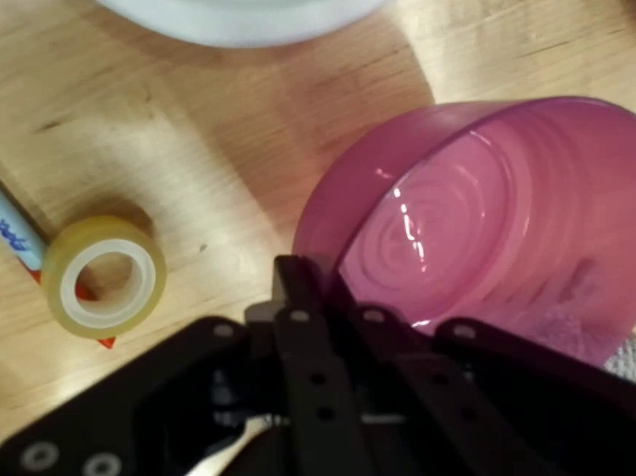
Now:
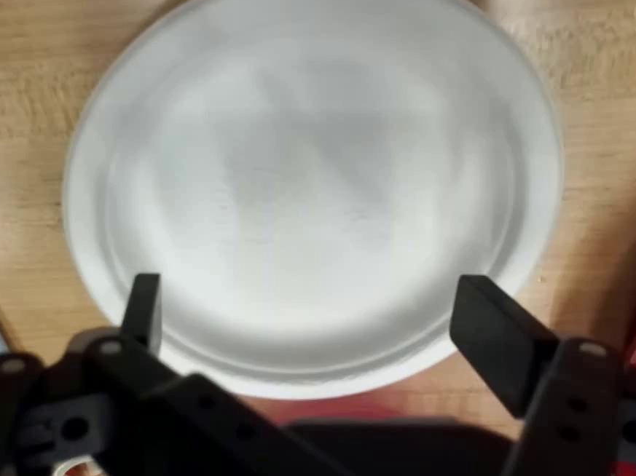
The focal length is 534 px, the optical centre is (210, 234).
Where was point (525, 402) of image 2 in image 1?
on the gripper
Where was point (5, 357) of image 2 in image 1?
on the gripper
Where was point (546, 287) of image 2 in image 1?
out of view
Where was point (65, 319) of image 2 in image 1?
[0, 48]
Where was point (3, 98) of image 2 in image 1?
out of view
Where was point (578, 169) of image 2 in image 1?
out of view
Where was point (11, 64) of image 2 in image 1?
out of view
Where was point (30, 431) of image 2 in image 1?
on the gripper
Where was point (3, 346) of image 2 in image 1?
out of view
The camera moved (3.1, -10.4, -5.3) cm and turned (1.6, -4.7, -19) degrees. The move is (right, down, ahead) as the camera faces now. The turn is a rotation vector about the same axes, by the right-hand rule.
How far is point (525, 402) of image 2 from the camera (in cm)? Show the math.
Match in image 1: it moves with the camera, so can't triangulate
Estimated depth ≈ 12.7 cm
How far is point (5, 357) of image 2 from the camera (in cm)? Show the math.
Match in image 1: it moves with the camera, so can't triangulate
Estimated depth ≈ 10.5 cm
